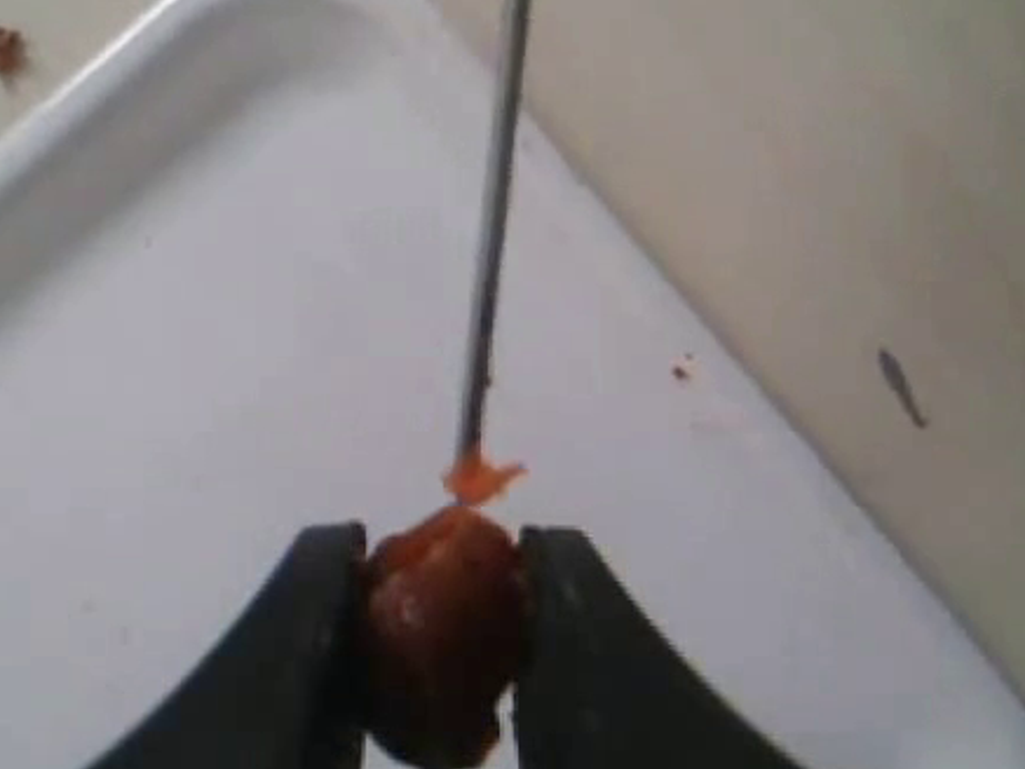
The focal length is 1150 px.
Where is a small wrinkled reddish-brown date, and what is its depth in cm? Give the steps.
Pixel: (446, 589)
Endpoints: (360, 641), (524, 641)
Size in pixels = 524 - 360 = 164 px
True size ≈ 1.6 cm
Depth = focal length × true size / size in pixels = 1150 × 1.6 / 164 = 11.2 cm
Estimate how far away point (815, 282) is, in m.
0.185
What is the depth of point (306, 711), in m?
0.085
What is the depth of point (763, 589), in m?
0.187
